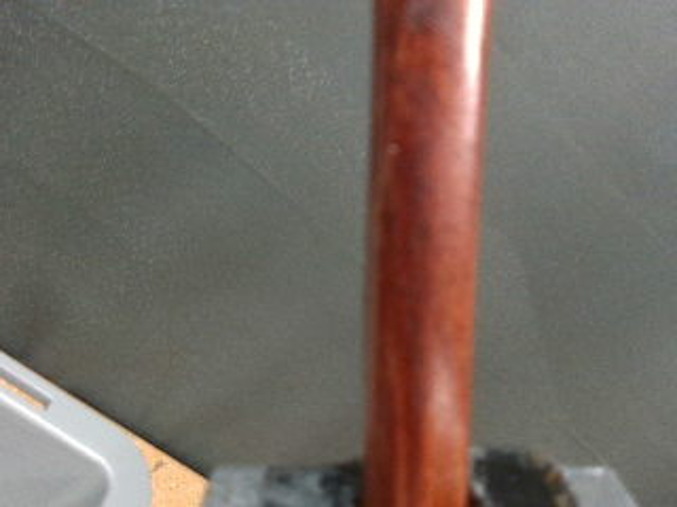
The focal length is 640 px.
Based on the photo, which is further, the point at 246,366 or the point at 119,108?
the point at 246,366

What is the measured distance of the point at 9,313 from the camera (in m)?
0.379

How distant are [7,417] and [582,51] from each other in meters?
0.261

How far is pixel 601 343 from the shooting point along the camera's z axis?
1.186 ft

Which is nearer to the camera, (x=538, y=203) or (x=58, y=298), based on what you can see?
(x=538, y=203)

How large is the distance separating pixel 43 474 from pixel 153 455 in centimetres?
22.4

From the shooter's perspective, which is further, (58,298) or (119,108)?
(58,298)

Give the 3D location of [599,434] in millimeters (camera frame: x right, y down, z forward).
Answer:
(153, 111, 398)

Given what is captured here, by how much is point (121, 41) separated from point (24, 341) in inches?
7.89

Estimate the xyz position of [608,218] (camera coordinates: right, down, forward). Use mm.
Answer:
(127, -17, 320)

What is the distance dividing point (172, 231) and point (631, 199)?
0.232 meters

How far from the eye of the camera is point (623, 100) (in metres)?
0.289

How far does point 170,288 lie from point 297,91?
137 millimetres

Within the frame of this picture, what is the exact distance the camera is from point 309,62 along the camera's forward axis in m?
0.292

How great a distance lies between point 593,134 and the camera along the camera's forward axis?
298mm

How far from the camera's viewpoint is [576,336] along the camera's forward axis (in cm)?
36.0

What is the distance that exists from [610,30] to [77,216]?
0.272 meters

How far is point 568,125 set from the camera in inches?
11.70

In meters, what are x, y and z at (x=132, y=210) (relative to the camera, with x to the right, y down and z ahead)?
(-0.113, -0.022, 0.338)

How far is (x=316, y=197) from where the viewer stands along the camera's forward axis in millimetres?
327

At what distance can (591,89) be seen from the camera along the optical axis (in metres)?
0.288
